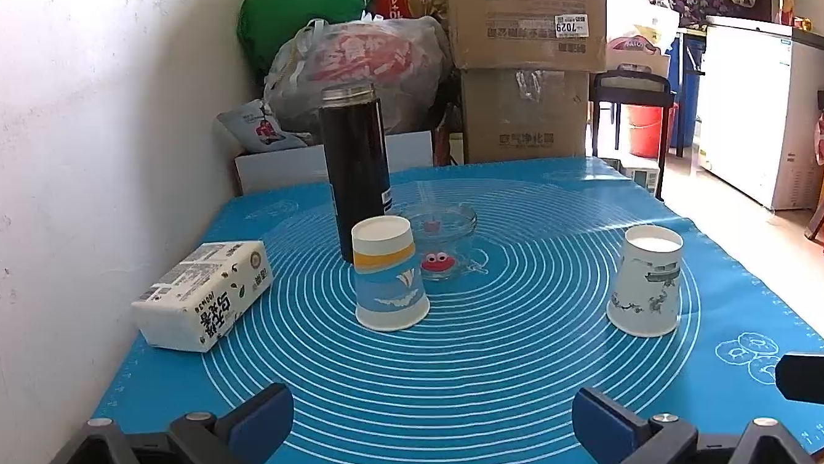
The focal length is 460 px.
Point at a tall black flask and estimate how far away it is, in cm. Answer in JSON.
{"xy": [354, 168], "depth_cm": 45.4}
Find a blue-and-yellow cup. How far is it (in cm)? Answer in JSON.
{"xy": [389, 273], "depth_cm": 37.9}
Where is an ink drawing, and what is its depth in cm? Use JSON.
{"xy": [648, 280], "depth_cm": 34.2}
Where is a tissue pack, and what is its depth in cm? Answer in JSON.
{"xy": [205, 294], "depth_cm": 36.8}
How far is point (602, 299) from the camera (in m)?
0.415
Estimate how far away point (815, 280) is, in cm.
115.4
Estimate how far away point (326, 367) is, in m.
0.362
